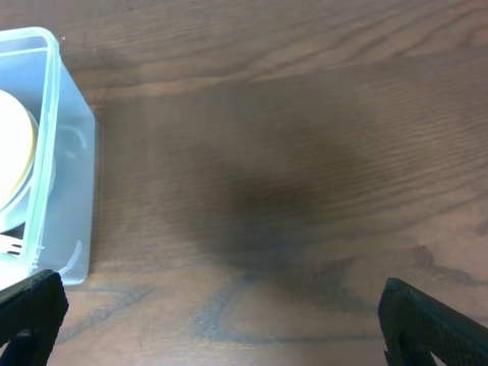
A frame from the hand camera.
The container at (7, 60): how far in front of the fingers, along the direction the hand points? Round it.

Approximately 19cm.

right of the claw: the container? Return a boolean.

False

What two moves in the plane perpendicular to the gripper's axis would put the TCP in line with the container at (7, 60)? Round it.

Left 16cm, up 5cm.

